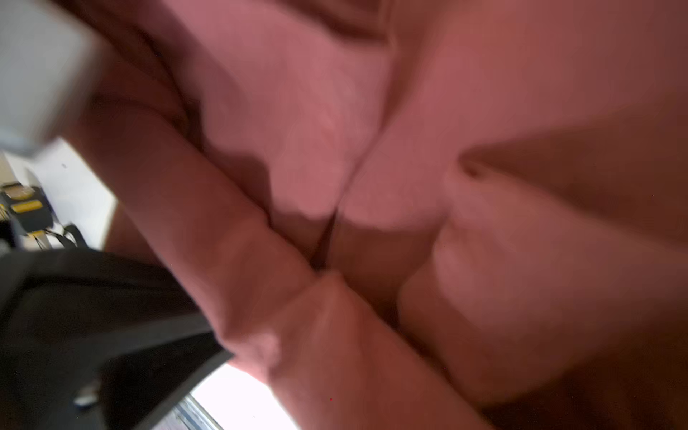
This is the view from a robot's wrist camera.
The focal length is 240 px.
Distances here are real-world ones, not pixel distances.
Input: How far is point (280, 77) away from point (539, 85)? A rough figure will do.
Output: Roughly 6 centimeters in a straight line.
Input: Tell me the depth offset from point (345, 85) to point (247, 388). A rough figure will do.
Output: My estimate is 15 centimeters.
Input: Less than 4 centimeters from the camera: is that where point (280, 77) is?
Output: No.
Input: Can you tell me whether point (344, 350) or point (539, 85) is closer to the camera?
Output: The closer one is point (539, 85).
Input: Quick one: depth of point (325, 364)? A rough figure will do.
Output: Around 7 centimeters.
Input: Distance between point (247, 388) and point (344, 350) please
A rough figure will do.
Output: Looks like 19 centimeters.
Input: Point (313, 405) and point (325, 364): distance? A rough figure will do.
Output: About 1 centimeter apart.
